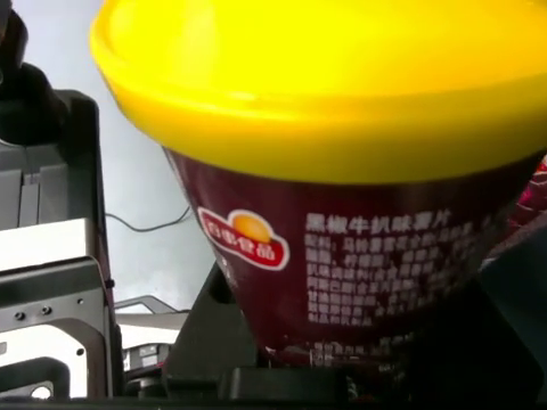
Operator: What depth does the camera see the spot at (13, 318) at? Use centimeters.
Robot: 41.7
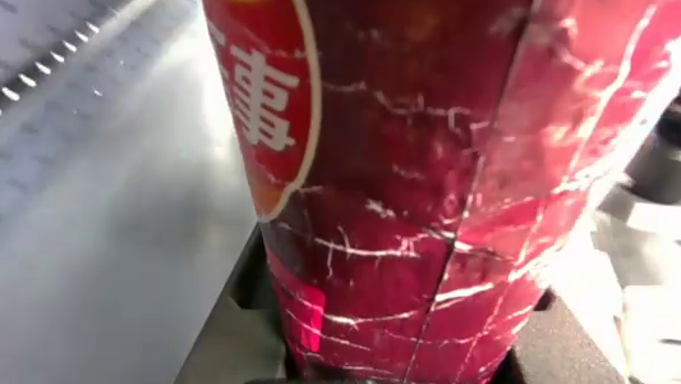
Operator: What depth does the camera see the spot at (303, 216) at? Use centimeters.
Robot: 5.0
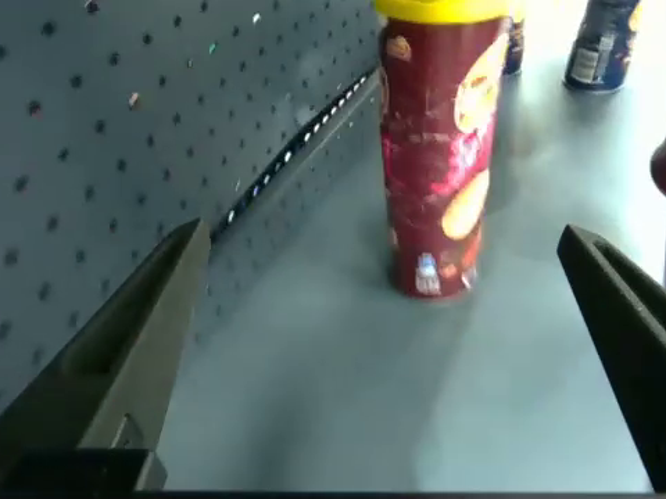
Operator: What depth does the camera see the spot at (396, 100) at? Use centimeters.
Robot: 23.2
